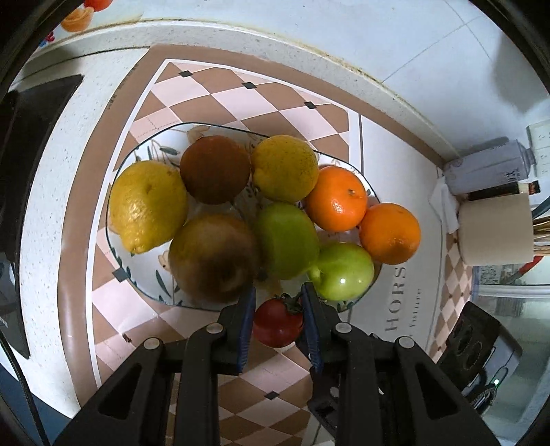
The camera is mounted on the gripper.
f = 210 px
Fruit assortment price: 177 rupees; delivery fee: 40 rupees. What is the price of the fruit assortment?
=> 177 rupees
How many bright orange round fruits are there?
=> There are two bright orange round fruits.
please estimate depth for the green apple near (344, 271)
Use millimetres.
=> about 162 mm
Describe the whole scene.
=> A plate full of round fruits in several colours sits on a patterned surface. Black gripper fingers reach in from the bottom around a small red item beside the plate. Pale tiles and some other items can be seen at the right.
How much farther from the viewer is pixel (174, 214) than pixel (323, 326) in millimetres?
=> about 44 mm
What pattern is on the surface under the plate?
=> It has a diamond checkered pattern in brown and pale tones.
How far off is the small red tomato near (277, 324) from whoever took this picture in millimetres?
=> about 112 mm
